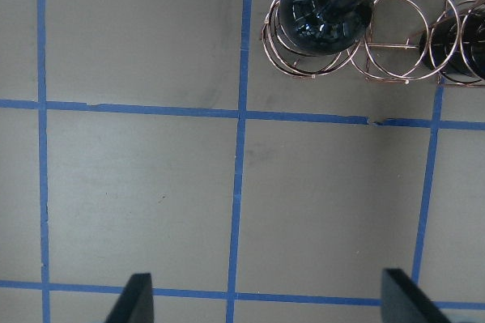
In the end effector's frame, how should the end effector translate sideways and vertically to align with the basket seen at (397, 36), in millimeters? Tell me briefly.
The gripper should go 177 mm right and 155 mm up.
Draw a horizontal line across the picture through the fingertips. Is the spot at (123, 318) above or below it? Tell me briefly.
The spot at (123, 318) appears below the fingertips in the picture.
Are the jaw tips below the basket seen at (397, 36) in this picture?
Yes.
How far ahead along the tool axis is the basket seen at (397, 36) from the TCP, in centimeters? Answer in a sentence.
The gripper's remaining advance to be level with the basket seen at (397, 36) is 29.7 cm.
